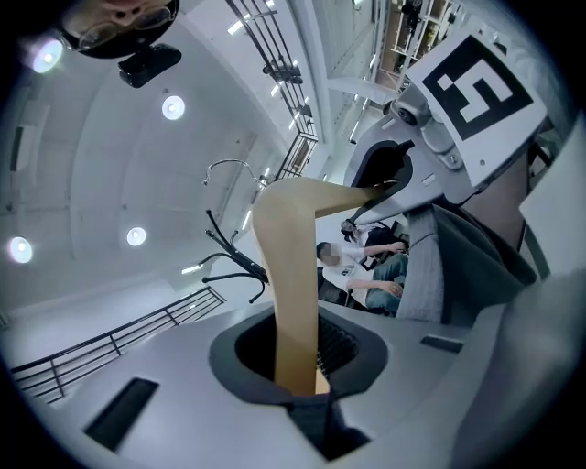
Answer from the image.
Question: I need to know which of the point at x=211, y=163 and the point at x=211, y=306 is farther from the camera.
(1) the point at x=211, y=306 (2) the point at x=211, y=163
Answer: 2

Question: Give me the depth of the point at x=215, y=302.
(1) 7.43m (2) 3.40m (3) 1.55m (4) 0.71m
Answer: 2

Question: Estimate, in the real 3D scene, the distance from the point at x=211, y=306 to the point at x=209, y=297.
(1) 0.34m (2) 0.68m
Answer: 1

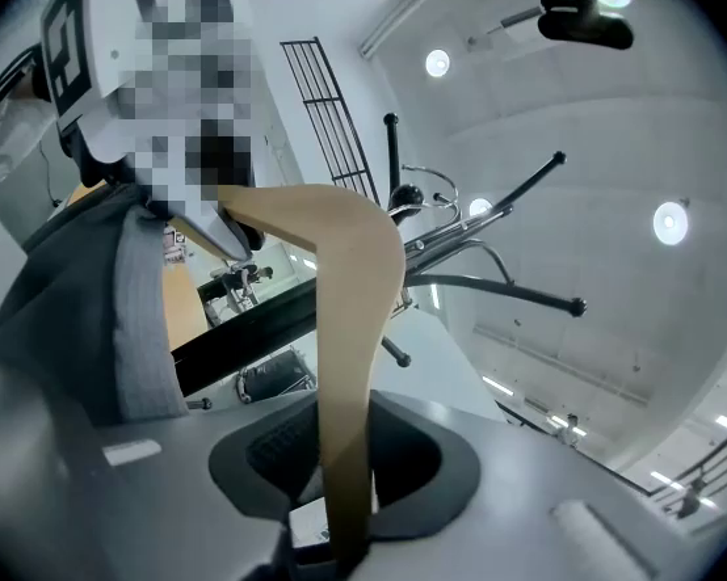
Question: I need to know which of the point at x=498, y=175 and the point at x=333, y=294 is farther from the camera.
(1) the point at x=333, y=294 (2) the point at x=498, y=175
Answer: 2

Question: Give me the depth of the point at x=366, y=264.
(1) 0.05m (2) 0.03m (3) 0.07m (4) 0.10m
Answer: 4

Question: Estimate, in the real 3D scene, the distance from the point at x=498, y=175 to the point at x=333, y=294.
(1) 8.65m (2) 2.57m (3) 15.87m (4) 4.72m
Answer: 4

